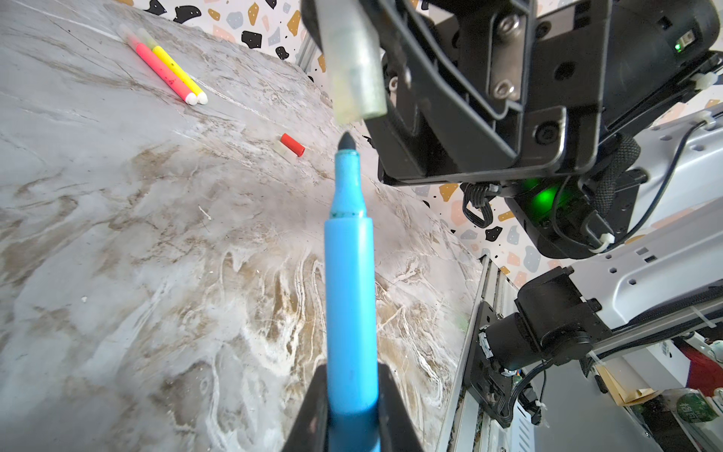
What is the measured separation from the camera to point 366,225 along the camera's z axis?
0.070 metres

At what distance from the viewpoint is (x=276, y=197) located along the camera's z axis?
12.93 inches

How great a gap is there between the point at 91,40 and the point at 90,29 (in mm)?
29

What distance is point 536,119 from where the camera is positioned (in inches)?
3.74

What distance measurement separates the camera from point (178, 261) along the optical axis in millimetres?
211

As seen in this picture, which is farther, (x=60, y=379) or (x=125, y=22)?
(x=125, y=22)

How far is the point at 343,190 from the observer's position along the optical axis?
7.3cm

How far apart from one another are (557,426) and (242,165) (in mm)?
572

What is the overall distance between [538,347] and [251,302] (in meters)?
0.353

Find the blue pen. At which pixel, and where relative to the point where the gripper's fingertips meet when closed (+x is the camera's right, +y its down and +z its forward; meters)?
(349,281), offset (-0.001, -0.040, -0.027)

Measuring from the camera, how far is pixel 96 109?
9.96 inches

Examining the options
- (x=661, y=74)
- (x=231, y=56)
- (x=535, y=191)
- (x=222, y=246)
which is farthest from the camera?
(x=231, y=56)

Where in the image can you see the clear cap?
(358, 78)

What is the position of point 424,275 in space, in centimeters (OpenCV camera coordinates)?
(11.0, 6.0, 42.1)

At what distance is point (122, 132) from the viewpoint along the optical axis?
0.837 feet

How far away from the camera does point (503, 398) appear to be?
12.96 inches

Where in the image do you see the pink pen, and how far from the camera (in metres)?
(162, 71), 0.333 metres

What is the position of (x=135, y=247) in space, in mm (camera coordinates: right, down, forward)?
(-173, 7, 199)

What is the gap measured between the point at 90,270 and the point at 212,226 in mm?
91

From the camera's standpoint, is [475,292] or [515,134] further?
[475,292]
